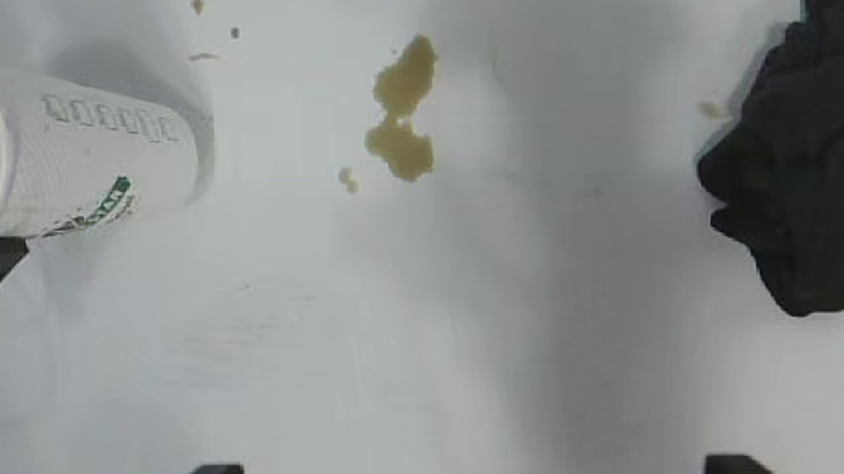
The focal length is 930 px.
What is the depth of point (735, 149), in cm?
30.5
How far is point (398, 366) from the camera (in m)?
0.422
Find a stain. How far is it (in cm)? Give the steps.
Pixel: (405, 81)
Edge pixels: (398, 176), (402, 53)
Apparent span = √((402 - 398)² + (176 - 53)²) = 123 px
Real span ≈ 5.3 cm
Distance = focal length · real span / apparent span = 930 · 5.3 / 123 = 40.1 cm
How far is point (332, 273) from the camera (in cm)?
44.2
